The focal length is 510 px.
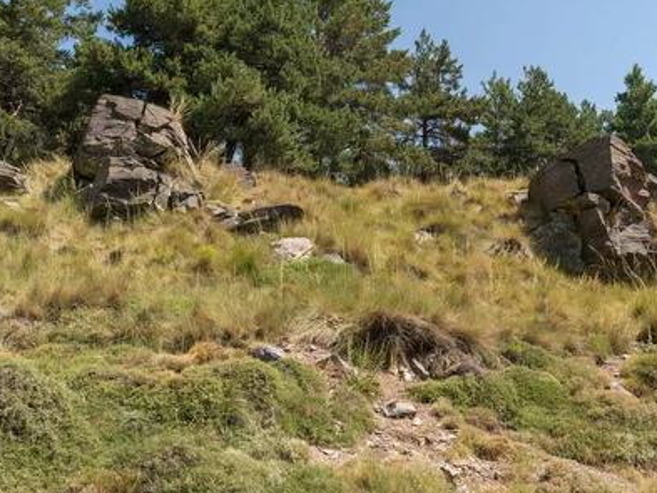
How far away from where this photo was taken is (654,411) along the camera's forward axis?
3.95 meters

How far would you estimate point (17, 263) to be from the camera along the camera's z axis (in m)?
6.32

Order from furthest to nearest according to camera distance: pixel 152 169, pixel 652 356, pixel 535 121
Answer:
1. pixel 535 121
2. pixel 152 169
3. pixel 652 356

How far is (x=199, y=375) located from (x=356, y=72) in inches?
682

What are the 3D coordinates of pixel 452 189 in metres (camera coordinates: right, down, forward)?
(2.91, -1.33, 11.74)

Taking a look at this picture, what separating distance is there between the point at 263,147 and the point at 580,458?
1180cm

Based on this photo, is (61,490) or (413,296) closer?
(61,490)

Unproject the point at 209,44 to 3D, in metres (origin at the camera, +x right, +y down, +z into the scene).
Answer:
(-3.23, -5.57, 14.32)

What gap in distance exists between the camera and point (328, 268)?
6.72m

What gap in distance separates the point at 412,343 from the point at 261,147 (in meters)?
10.2

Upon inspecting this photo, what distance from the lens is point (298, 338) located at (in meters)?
4.70

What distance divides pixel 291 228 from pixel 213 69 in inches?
276

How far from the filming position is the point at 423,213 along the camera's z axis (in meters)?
10.3

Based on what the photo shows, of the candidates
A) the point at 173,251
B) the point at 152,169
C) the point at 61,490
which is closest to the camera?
the point at 61,490

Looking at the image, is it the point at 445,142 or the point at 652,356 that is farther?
the point at 445,142

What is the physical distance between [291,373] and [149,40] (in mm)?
13222

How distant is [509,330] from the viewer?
5336 millimetres

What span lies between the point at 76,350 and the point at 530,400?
147 inches

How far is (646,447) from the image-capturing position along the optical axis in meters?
3.50

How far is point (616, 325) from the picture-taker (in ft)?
19.0

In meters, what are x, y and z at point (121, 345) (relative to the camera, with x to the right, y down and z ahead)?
(-1.68, 0.81, 4.28)

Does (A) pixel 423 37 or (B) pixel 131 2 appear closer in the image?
(B) pixel 131 2

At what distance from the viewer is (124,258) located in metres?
6.93
